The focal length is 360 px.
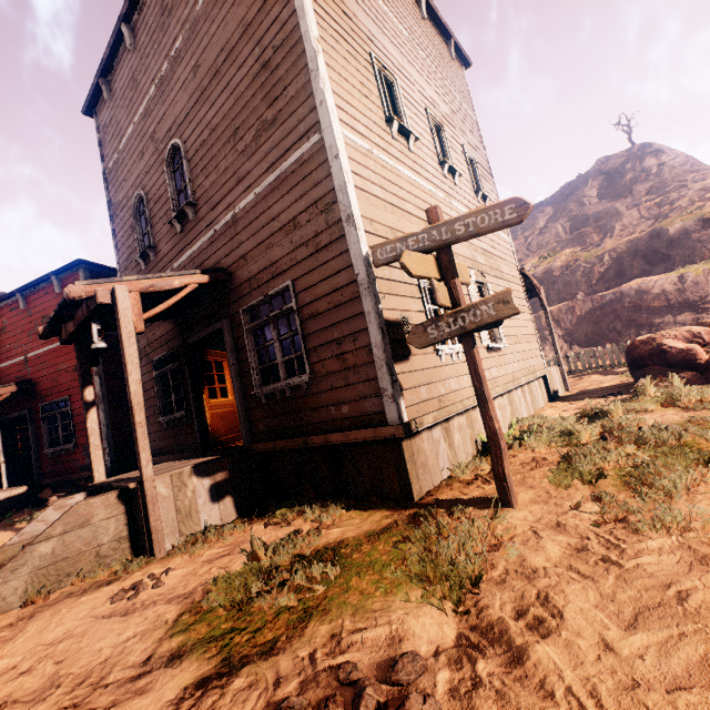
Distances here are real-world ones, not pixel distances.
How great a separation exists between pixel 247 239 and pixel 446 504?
16.5 feet

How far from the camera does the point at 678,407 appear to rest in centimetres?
605

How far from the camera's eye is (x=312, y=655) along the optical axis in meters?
2.14

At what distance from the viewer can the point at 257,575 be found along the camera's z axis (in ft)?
10.6

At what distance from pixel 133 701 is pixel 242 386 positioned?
454 centimetres

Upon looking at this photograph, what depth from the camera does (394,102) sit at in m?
6.75

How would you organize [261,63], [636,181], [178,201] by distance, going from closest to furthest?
[261,63] → [178,201] → [636,181]

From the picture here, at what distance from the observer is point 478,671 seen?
1.77 meters

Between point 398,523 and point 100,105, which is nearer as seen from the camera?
point 398,523

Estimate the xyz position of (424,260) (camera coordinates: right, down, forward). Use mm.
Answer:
(719, -984, 3682)

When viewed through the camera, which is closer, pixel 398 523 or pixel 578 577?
pixel 578 577

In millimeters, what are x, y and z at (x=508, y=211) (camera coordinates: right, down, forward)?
(1501, -1404, 3469)

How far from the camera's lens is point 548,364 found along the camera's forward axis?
16.0 metres

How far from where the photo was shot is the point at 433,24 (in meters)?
9.88

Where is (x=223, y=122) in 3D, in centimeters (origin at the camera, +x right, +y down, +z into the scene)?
(-232, -410, 626)

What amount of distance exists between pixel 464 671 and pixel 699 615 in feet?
4.03

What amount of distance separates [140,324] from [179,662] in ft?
13.4

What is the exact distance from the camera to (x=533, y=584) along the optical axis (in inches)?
90.0

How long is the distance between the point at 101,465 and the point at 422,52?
11150 millimetres

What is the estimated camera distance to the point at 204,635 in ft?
8.68

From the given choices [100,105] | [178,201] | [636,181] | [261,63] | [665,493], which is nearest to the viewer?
[665,493]

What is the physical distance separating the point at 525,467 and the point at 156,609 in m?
4.38

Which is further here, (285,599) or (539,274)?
(539,274)
